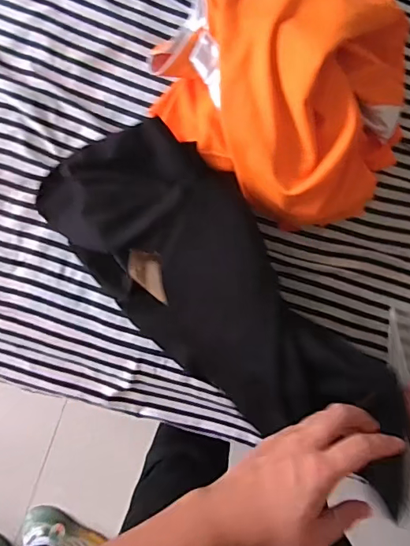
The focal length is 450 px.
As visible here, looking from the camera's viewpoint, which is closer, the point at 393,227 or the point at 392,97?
the point at 392,97

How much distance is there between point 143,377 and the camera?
68.0 cm

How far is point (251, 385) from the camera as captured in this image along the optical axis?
0.519 metres

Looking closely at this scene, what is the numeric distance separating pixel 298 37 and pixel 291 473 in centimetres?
42.2

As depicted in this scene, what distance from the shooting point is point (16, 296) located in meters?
0.635

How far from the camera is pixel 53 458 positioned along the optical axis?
1200 mm

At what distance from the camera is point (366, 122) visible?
53.1cm

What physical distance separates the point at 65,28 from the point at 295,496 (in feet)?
1.932

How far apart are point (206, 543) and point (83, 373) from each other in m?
0.367

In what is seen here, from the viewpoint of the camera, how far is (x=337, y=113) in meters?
0.490

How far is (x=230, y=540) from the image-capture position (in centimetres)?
36.4

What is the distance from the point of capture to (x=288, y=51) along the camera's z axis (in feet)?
1.518

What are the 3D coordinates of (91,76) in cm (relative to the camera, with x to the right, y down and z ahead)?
(-15.1, -26.4, 58.8)

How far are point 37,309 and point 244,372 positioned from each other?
0.994 feet

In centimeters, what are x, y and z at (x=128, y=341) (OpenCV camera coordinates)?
(-10.2, 8.8, 65.0)

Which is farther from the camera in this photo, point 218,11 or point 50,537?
point 50,537

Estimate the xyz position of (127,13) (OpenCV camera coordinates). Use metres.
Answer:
(-0.104, -0.348, 0.572)

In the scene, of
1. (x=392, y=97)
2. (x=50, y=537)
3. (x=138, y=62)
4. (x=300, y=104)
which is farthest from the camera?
(x=50, y=537)

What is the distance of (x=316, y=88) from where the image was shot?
0.494 metres

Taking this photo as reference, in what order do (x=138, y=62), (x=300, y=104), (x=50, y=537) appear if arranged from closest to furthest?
(x=300, y=104), (x=138, y=62), (x=50, y=537)

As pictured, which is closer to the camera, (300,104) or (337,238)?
(300,104)

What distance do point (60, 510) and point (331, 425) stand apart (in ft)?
3.239

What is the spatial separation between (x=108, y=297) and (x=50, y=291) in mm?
77
